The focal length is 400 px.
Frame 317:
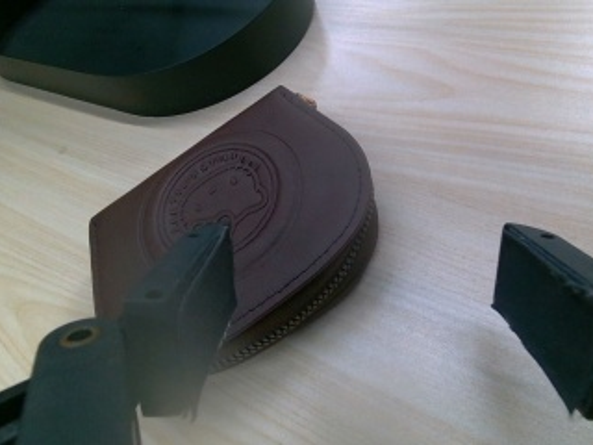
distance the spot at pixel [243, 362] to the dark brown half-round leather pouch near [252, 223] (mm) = 50
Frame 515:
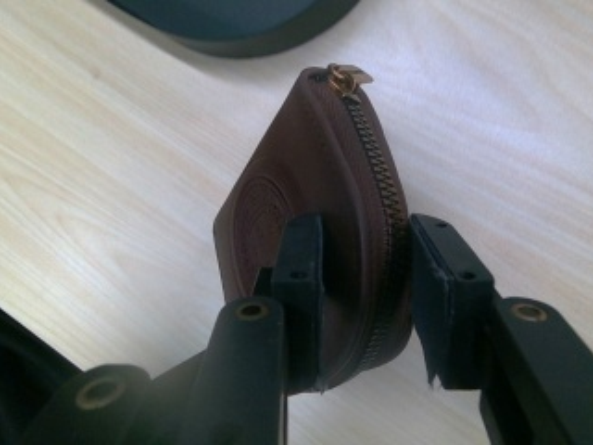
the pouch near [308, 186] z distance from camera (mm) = 120
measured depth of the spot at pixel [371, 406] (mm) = 204
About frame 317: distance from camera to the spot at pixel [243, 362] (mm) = 145
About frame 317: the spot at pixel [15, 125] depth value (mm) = 282
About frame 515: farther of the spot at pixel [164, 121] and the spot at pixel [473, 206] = spot at pixel [164, 121]
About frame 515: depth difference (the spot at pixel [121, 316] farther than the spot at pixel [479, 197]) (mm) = 55
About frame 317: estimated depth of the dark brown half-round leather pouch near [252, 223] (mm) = 140
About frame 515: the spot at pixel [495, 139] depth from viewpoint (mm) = 174
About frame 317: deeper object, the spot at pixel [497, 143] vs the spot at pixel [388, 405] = spot at pixel [497, 143]
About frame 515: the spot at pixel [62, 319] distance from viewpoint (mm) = 245
